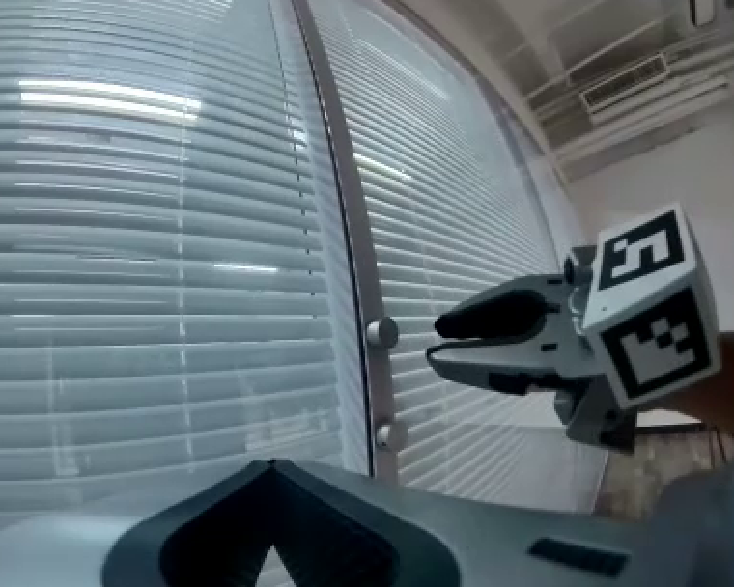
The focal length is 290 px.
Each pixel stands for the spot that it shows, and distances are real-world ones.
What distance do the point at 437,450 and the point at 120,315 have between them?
15.50 inches

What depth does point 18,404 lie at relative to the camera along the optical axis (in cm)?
8.7

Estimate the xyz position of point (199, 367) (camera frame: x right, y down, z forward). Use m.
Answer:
(-0.121, 0.055, 0.185)

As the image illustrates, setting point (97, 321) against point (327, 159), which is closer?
point (97, 321)

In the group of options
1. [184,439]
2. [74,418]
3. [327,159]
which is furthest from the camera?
[327,159]

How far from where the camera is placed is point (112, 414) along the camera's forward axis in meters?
0.13

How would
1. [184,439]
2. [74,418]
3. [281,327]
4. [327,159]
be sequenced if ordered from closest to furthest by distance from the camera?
[74,418] < [184,439] < [281,327] < [327,159]

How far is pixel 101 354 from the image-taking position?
0.447ft

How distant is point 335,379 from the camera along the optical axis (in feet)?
0.89

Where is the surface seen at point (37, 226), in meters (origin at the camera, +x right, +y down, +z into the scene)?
(-0.221, -0.057, 0.118)

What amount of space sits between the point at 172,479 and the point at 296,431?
0.11 m

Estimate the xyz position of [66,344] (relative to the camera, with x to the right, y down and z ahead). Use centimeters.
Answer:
(-19.0, 2.9, 12.0)

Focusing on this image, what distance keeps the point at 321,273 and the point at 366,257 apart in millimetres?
58

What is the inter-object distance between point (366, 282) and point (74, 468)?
302 millimetres

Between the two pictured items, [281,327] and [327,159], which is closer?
[281,327]

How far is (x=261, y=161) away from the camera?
27.6cm

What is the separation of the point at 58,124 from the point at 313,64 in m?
0.35

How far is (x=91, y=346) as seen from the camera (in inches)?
5.22

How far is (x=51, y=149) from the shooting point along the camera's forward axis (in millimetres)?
131

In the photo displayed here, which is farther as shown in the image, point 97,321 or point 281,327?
point 281,327

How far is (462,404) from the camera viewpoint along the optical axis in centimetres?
42.9

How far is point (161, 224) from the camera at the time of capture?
0.19 meters

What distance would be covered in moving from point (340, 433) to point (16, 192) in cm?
34.8
